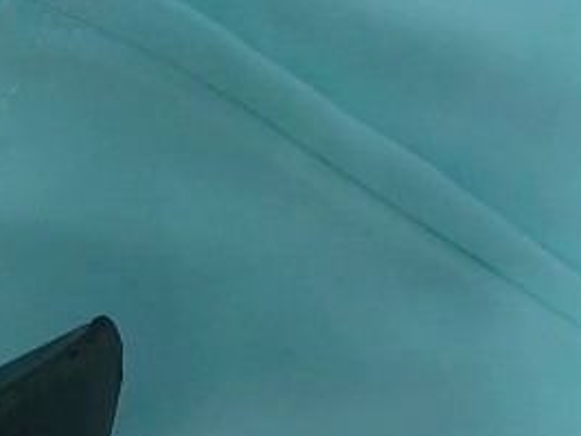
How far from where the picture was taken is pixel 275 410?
0.21m

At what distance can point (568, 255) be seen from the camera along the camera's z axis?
8.84 inches

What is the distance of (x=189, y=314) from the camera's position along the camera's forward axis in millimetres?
196

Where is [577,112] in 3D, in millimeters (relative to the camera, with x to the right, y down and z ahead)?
(73, -27, 213)

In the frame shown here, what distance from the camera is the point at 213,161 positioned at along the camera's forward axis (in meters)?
0.19

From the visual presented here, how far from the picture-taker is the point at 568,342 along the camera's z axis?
23.3 cm

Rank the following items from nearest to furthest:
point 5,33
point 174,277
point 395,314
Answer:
point 5,33
point 174,277
point 395,314

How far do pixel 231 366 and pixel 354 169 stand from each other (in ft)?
0.18

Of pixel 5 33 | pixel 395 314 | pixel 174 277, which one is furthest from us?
pixel 395 314

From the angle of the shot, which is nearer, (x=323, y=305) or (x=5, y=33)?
(x=5, y=33)

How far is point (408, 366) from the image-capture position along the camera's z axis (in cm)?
21.8

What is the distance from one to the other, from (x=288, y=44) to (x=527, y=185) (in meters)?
0.07

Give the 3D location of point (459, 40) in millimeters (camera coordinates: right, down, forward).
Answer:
(39, -41, 198)

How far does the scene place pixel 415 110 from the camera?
0.20 m

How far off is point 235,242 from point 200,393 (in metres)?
0.04

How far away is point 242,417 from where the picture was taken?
0.21 metres

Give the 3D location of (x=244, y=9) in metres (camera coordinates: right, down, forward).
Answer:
(-0.009, -0.043, 0.181)

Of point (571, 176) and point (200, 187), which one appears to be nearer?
point (200, 187)

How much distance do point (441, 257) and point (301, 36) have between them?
0.215ft

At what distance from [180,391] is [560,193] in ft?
0.35

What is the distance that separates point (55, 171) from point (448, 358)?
0.11 m

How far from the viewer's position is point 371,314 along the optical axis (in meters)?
0.21
